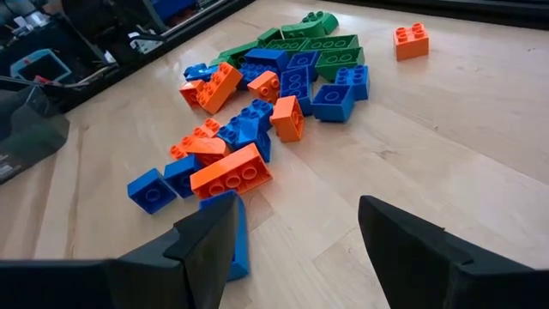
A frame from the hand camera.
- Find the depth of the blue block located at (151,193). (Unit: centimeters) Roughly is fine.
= 27
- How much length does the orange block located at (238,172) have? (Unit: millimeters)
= 64
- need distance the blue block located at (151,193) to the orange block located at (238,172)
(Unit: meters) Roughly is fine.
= 0.10
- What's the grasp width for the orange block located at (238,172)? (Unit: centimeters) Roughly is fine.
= 3
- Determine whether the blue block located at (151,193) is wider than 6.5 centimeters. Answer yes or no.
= no
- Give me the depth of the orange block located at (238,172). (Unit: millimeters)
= 240
